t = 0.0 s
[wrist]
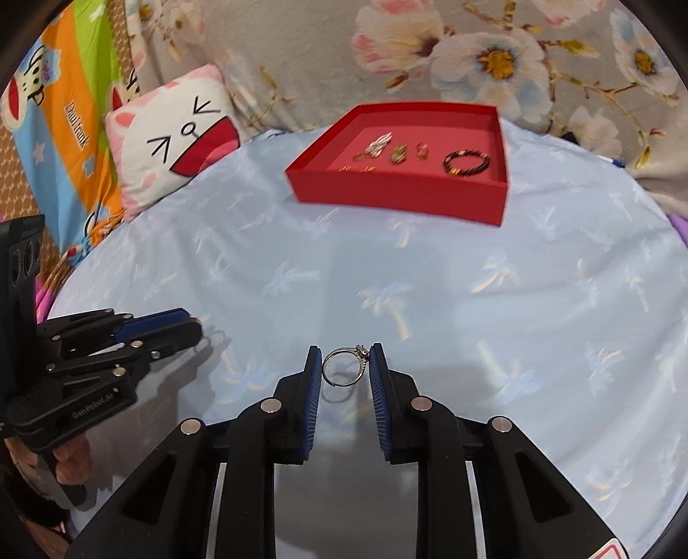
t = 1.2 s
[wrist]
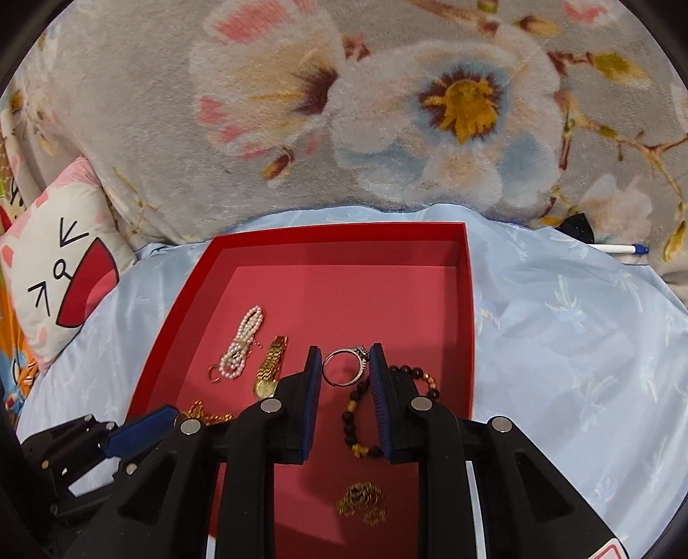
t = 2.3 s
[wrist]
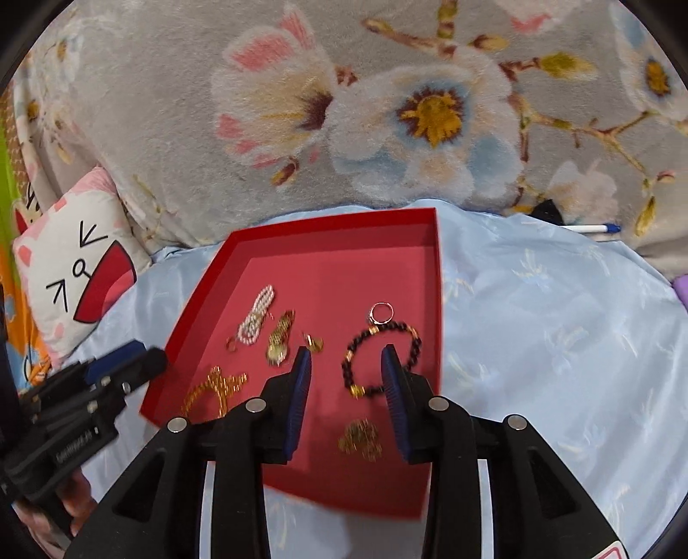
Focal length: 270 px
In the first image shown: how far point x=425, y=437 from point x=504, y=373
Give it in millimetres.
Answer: Around 103mm
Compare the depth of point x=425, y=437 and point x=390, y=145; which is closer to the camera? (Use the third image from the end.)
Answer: Point x=425, y=437
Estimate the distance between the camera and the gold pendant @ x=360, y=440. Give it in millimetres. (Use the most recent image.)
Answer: Around 169mm
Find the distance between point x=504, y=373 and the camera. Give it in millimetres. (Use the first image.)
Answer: Around 137mm
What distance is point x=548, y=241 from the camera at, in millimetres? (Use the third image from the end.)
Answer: Around 203mm
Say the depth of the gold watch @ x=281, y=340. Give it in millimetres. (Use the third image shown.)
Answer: Around 236mm
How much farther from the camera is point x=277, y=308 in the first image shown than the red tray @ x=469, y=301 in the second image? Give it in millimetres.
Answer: 59mm
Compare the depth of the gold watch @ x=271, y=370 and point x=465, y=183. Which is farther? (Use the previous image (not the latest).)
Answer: Point x=465, y=183
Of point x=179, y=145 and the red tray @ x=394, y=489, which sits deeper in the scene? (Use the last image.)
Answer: Point x=179, y=145
